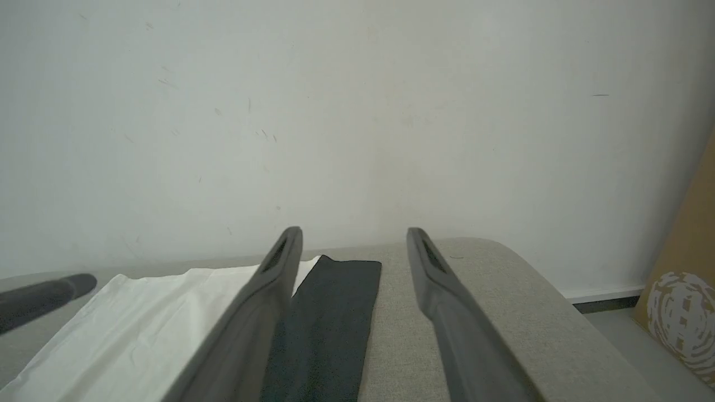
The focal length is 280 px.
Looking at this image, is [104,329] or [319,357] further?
[104,329]

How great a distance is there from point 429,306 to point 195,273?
0.47m

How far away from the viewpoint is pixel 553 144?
54.9cm

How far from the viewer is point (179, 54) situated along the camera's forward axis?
0.49 m

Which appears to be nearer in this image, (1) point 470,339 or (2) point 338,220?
(1) point 470,339

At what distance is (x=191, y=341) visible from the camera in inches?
12.37

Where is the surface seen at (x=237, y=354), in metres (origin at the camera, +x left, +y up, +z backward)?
(0.026, -0.035, -0.062)

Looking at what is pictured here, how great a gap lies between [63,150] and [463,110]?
0.83 metres

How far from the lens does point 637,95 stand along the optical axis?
1.663 ft

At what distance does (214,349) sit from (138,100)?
636 mm

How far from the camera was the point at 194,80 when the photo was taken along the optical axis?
50.4cm

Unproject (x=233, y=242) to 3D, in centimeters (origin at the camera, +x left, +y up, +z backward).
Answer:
(28.3, -10.0, -64.8)

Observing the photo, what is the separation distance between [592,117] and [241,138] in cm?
69.5

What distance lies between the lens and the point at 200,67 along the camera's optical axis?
1.626 ft

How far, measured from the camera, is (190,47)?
48.2 centimetres

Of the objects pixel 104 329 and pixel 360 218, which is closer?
pixel 104 329

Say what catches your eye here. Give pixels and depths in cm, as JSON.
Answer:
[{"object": "sleeve", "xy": [329, 312], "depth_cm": 33.9}]

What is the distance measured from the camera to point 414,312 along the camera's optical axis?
1.103 feet
